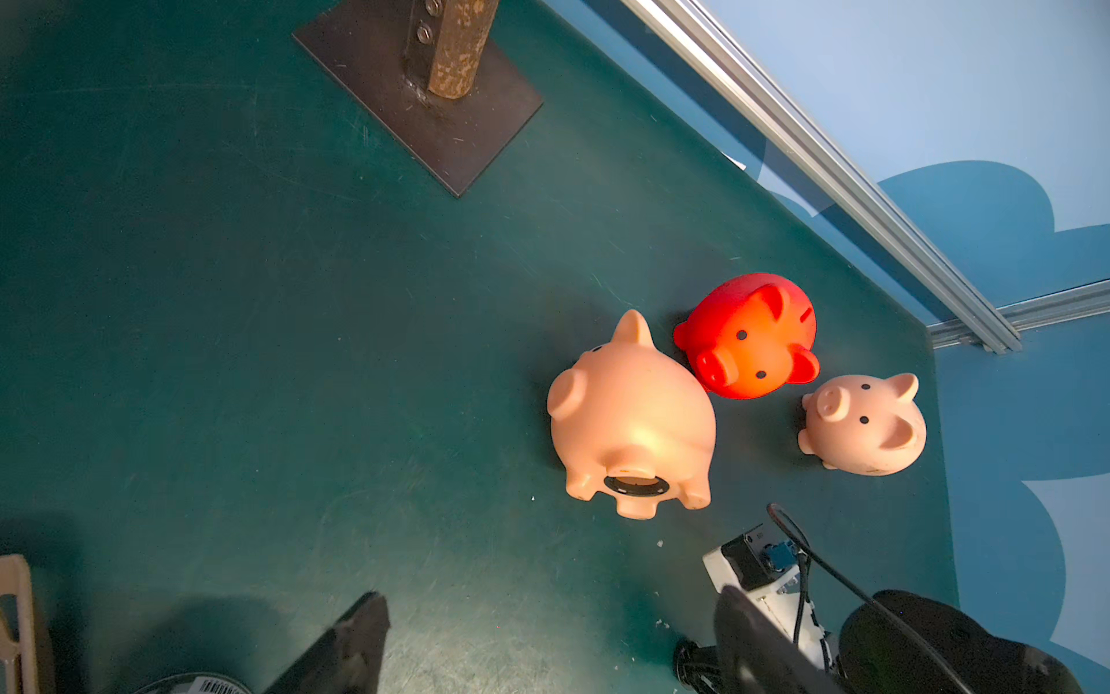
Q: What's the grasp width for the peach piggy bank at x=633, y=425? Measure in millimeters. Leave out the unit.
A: 107
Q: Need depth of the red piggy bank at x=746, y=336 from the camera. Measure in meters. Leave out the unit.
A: 0.323
